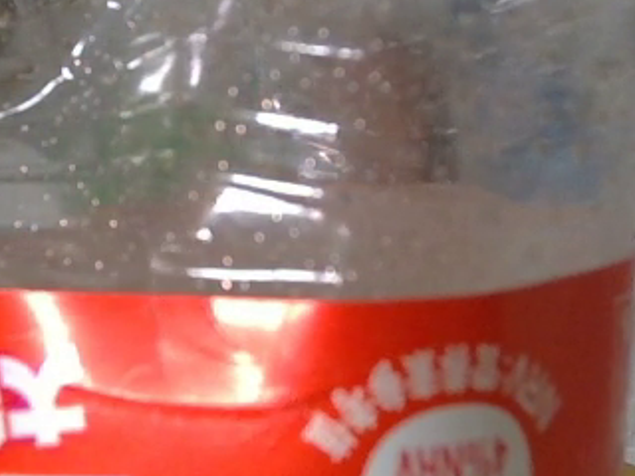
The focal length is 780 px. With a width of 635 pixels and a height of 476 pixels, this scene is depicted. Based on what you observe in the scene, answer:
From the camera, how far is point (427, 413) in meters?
0.033

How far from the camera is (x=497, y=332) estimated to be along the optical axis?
35 millimetres

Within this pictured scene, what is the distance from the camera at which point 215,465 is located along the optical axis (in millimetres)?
32

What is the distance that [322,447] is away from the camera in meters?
0.032

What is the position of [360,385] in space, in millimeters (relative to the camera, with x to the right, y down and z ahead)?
(2, 6, 33)

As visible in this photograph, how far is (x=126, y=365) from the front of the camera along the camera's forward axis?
0.109 feet

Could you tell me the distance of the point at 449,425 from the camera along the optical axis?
0.112 feet

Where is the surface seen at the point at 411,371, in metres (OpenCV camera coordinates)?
(0.004, 0.005, 0.033)

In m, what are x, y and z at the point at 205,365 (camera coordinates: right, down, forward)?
(-0.005, 0.005, 0.033)

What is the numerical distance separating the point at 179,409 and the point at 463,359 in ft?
0.040

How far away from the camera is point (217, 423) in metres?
0.032

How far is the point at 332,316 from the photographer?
32 millimetres

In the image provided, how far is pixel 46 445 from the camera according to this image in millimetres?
34
